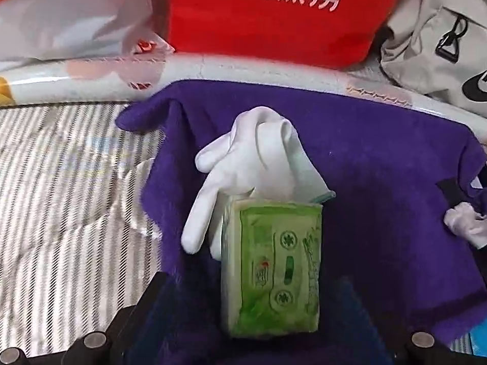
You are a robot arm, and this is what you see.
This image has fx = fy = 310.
Which side of the green tissue pack, left or right in the image, would need padding to protect it from a sideways knock against the beige Nike pouch?
=> right
With a gradient filter shading the lower part of the frame, which of the green tissue pack or the beige Nike pouch receives heavier shading?
=> the green tissue pack
If a laser pointer's dot moved from the green tissue pack to the beige Nike pouch on a screen displaying this picture, would it travel right or left?
=> right
